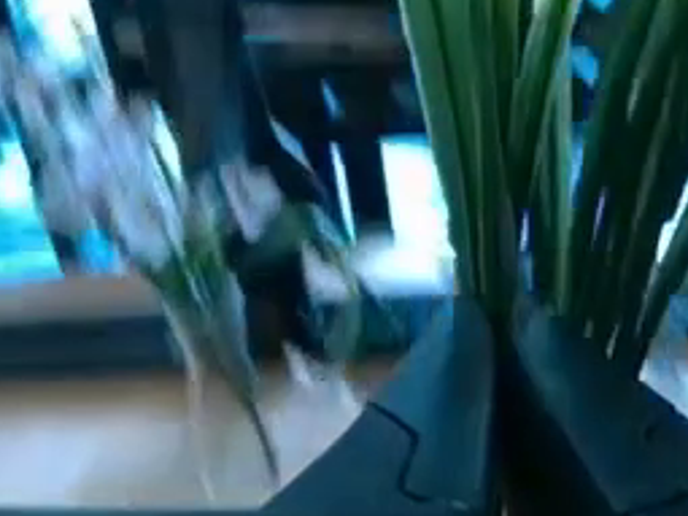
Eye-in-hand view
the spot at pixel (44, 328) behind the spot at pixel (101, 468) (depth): 6 inches.
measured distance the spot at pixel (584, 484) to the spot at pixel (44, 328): 30 inches.
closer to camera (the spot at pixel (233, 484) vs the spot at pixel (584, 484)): The spot at pixel (584, 484).
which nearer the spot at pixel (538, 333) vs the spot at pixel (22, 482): The spot at pixel (538, 333).
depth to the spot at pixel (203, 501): 24 inches.
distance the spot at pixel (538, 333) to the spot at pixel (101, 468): 24 inches.
